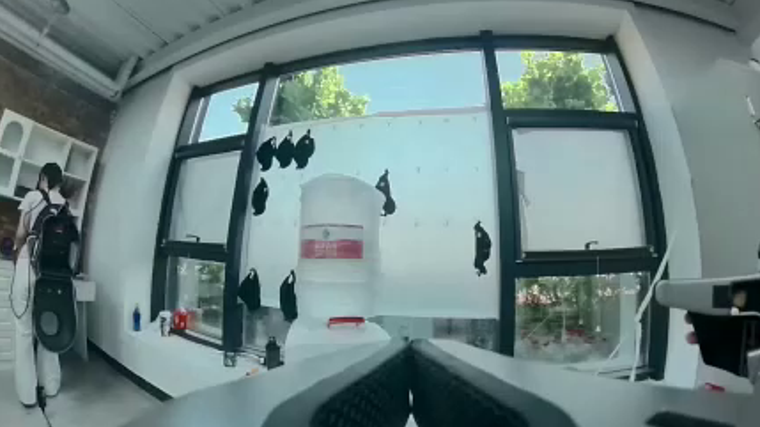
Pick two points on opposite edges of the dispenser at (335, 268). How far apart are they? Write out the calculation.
Physical span ≈ 24.6 cm
Endpoints: (296, 268), (380, 268)
Apparent span = 380 - 296 = 84 px
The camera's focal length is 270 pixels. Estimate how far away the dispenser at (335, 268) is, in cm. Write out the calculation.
Depth = focal length * physical span / apparent span = 270 * 24.6 / 84 = 79.1 cm
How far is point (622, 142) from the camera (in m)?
1.318
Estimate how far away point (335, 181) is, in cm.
78.8
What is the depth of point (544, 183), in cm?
136.2
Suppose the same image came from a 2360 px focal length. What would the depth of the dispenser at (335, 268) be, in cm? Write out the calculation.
Depth = focal length * physical span / apparent span = 2360 * 24.6 / 84 = 691.1 cm
